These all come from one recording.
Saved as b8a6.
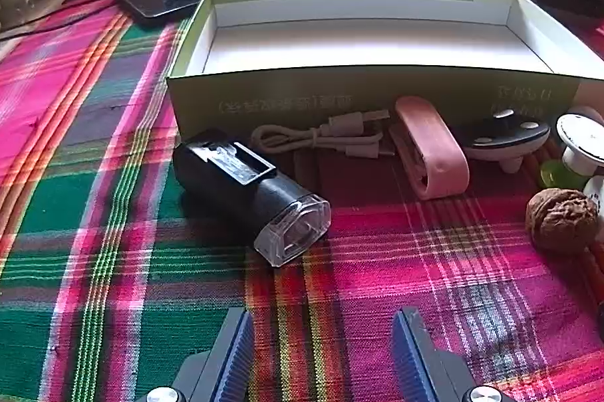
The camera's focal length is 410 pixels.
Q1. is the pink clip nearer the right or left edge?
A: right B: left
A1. A: right

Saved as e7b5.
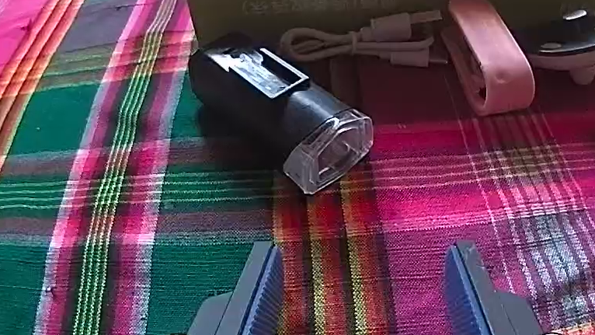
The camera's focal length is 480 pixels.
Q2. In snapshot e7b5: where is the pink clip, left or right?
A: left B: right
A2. B: right

